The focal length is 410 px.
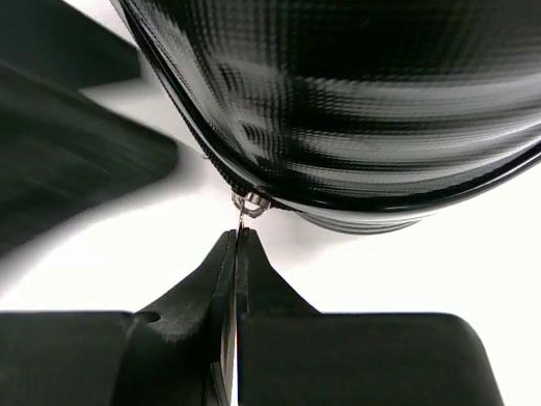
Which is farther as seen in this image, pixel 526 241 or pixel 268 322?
pixel 526 241

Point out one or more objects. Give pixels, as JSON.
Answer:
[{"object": "luggage", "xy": [368, 71]}]

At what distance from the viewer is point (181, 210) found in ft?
0.82

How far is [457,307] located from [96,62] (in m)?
0.21

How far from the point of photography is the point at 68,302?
9.74 inches

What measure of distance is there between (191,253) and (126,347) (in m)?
0.21

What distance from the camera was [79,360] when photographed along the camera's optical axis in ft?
0.10

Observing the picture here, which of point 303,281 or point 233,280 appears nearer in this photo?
point 233,280

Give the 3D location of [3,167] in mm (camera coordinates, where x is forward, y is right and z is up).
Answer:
(92, -62, 8)

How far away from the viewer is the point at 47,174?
9.9cm

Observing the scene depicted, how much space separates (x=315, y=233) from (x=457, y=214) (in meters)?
0.08

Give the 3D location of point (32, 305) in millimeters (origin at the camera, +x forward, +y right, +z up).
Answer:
(251, -148, -64)

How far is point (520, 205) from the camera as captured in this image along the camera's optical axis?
0.729ft

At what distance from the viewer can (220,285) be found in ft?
0.31

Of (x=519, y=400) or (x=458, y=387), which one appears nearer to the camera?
(x=458, y=387)

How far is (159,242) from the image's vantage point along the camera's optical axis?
0.812 ft

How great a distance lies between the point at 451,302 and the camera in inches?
8.53

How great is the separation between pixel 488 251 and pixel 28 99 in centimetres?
21.9
